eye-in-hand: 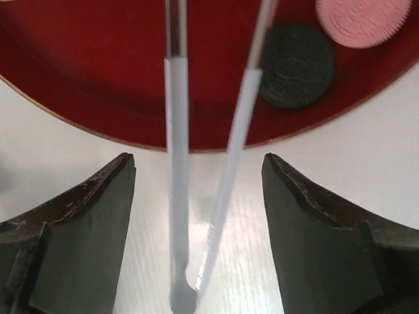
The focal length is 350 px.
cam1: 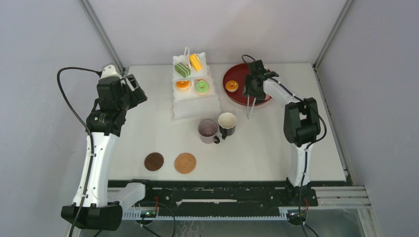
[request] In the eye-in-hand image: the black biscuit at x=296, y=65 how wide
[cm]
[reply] around 3.8 centimetres
